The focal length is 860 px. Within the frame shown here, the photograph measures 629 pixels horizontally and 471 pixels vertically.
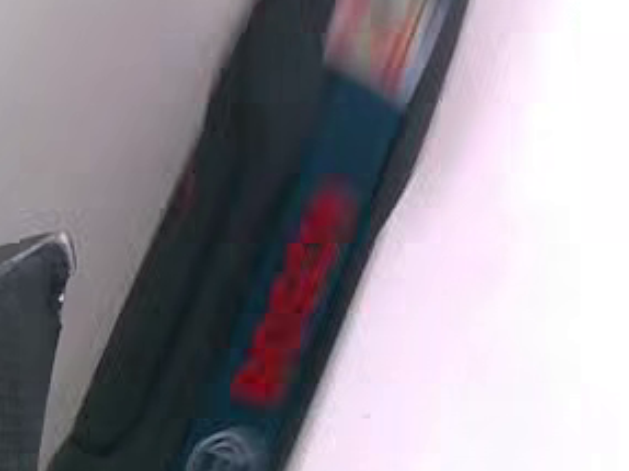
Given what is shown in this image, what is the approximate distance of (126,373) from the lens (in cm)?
13.6

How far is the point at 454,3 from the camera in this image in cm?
14.8

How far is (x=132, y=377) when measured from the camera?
135 mm

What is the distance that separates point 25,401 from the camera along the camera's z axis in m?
0.087

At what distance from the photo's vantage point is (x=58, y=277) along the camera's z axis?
0.324 feet

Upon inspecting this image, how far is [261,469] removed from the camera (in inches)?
5.39

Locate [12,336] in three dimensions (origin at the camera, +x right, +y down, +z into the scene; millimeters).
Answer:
(-29, 10, 83)

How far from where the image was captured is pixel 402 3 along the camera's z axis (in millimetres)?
143

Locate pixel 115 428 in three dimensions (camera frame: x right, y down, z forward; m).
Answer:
(-0.031, 0.030, 0.133)

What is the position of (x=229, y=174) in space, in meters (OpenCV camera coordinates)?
(-0.014, -0.010, 0.139)

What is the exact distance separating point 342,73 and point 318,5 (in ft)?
0.042

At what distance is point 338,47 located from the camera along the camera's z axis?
5.51 inches

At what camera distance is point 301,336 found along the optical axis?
0.137 m
